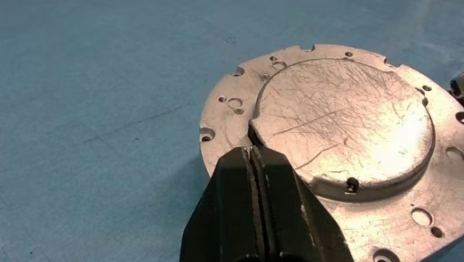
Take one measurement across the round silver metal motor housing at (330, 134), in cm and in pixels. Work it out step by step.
True size ≈ 9.2 cm
Opposite edges: (240, 65), (462, 236)
Size in pixels = √((462 - 240)² + (236 - 65)²) = 280 px
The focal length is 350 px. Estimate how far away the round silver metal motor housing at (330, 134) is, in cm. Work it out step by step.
Depth = focal length · true size / size in pixels = 350 · 9.2 / 280 = 11.5 cm
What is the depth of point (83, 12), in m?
0.262
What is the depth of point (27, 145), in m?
0.156
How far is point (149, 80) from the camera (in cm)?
20.3
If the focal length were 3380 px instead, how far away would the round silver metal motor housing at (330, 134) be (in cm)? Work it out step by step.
Depth = focal length · true size / size in pixels = 3380 · 9.2 / 280 = 111.1 cm
